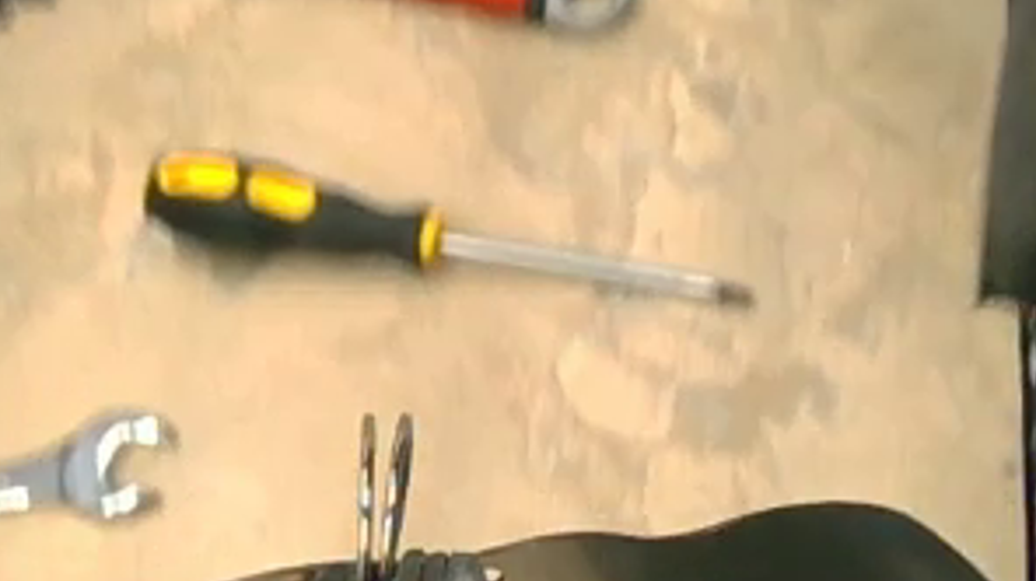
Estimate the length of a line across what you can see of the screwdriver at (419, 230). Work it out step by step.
True size: about 17.6 cm
Edge pixels: (149, 192), (693, 269)
Size in pixels = sqrt((693 - 149)^2 + (269 - 192)^2) = 549 px
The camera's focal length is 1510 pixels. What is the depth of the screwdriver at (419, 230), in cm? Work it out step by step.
Depth = focal length * true size / size in pixels = 1510 * 17.6 / 549 = 48.4 cm
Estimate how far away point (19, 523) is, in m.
0.457
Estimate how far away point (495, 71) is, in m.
0.532
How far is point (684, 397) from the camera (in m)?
0.443
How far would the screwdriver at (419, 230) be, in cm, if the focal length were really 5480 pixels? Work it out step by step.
Depth = focal length * true size / size in pixels = 5480 * 17.6 / 549 = 175.7 cm
